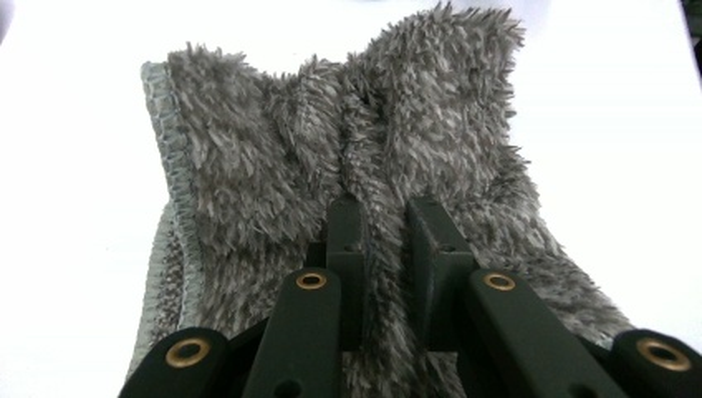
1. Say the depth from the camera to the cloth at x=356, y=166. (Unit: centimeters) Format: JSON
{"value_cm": 9.7}
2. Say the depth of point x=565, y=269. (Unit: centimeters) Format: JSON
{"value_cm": 9.1}
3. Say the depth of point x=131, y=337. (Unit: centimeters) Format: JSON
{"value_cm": 10.6}
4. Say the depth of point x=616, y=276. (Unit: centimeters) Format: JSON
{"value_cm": 11.3}
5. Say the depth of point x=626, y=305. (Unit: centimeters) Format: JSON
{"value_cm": 11.0}
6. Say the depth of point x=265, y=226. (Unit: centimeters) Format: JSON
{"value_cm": 9.5}
